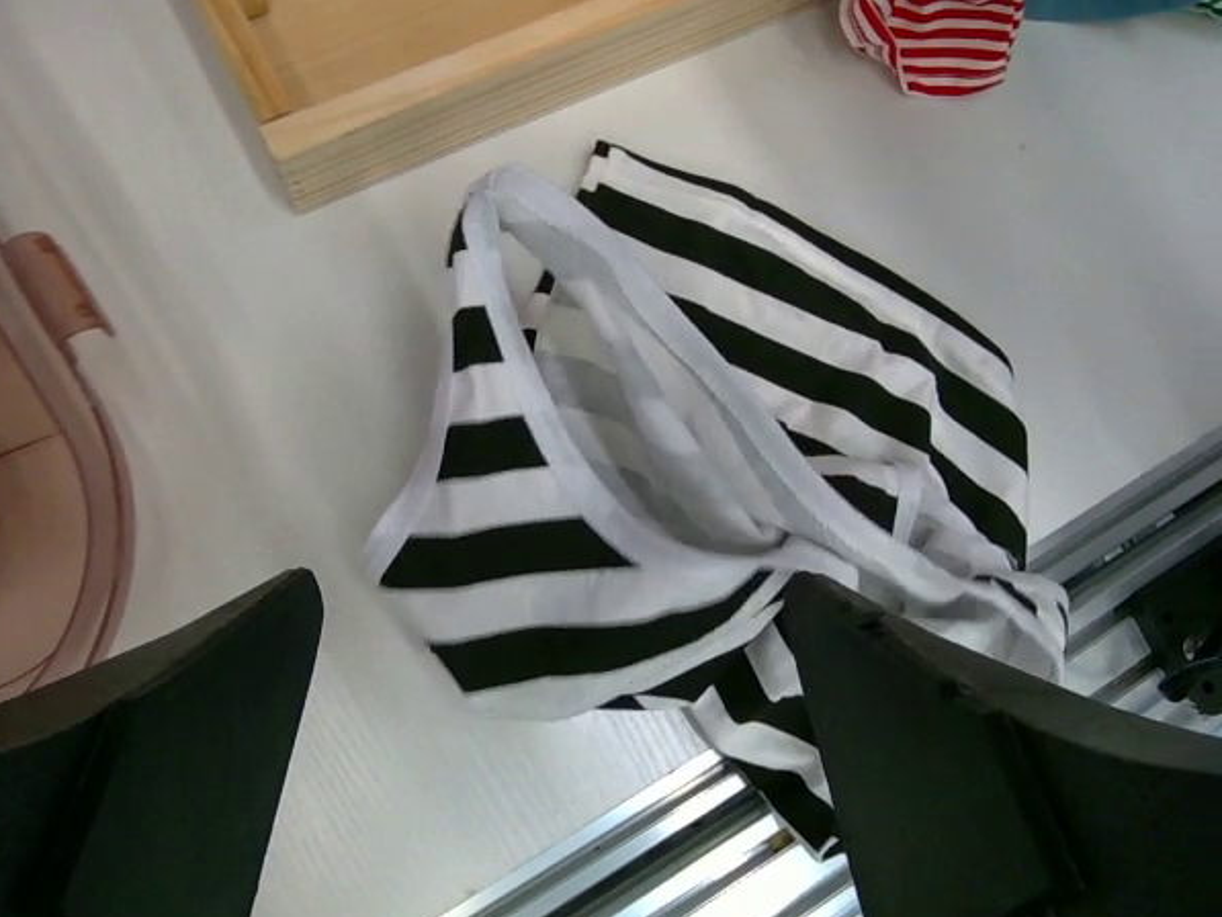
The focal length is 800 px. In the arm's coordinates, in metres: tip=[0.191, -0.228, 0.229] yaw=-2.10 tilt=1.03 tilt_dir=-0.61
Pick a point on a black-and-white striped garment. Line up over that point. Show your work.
Black-and-white striped garment: pixel (696, 447)
Spot straight below the gripper: (499, 611)
Error right in the image ≈ 0.069 m
Error up in the image ≈ 0.061 m
Image right, in the arm's axes = (cos(yaw), sin(yaw)) = (cos(-2.10), sin(-2.10)) = (-0.505, -0.863)
Image up, in the arm's axes = (-sin(yaw), cos(yaw)) = (0.863, -0.505)
Move = error right × image right + error up × image up = 0.069 × (-0.505, -0.863) + 0.061 × (0.863, -0.505) = (0.018, -0.090) m
Goal = tip + move = (0.191, -0.228) + (0.018, -0.090) = (0.209, -0.318) m
Distance to move = √(0.018² + (-0.090)²) = 0.092 m
Already lined up (within 0.02 m)? 0.092 ≥ 0.02, so no
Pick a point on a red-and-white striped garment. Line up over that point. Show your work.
Red-and-white striped garment: pixel (946, 46)
Spot straight below the gripper: (499, 611)
Error right in the image ≈ 0.221 m
Error up in the image ≈ 0.291 m
Image right, in the arm's axes = (cos(yaw), sin(yaw)) = (cos(-2.10), sin(-2.10)) = (-0.505, -0.863)
Image up, in the arm's axes = (-sin(yaw), cos(yaw)) = (0.863, -0.505)
Move = error right × image right + error up × image up = 0.221 × (-0.505, -0.863) + 0.291 × (0.863, -0.505) = (0.140, -0.338) m
Goal = tip + move = (0.191, -0.228) + (0.140, -0.338) = (0.331, -0.566) m
Distance to move = √(0.140² + (-0.338)²) = 0.366 m
Already lined up (within 0.02 m)? 0.366 ≥ 0.02, so no
